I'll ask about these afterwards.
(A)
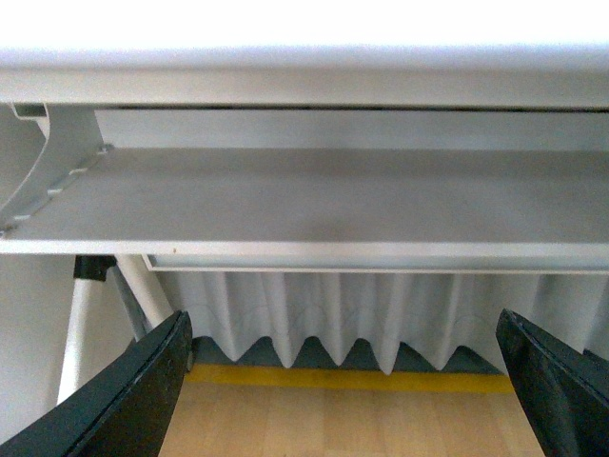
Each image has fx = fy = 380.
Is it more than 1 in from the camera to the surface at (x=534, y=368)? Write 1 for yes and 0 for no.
1
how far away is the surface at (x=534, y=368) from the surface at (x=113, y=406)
3.4 in
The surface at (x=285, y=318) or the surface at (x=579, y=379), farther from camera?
the surface at (x=285, y=318)
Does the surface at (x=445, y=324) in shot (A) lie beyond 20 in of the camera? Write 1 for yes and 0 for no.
1
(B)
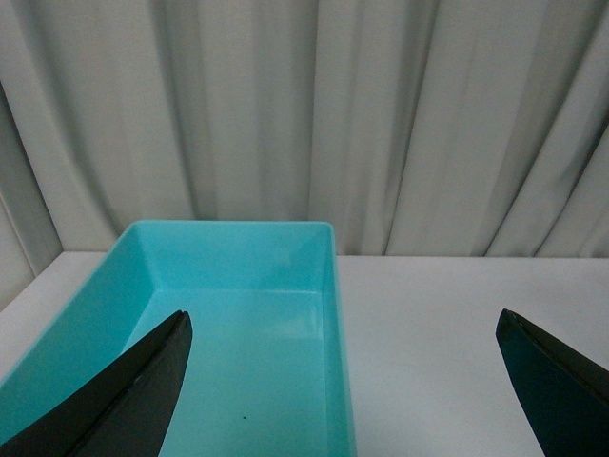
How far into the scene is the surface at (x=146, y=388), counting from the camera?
3.0 in
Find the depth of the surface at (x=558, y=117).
17.5 in
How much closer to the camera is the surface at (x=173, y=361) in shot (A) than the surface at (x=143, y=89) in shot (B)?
13.2 in
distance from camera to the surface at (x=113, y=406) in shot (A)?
2.6 in
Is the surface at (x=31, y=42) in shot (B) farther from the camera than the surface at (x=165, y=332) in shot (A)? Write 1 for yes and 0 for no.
1
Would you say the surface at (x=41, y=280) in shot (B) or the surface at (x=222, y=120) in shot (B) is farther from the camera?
the surface at (x=41, y=280) in shot (B)
